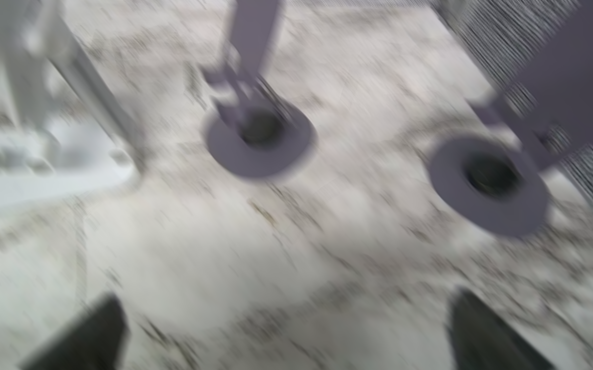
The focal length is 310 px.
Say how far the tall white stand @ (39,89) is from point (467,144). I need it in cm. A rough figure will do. 29 cm
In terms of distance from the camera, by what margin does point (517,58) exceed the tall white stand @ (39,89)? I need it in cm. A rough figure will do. 21 cm
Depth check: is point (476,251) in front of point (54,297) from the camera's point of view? No
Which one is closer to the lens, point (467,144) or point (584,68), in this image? Point (584,68)
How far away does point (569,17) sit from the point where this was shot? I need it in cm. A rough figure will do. 16 cm
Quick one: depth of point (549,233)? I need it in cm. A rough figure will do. 22 cm
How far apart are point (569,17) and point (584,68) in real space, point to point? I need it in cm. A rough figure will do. 3 cm
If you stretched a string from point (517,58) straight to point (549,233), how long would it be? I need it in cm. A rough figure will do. 24 cm
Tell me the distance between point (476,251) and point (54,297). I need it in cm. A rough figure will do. 25 cm
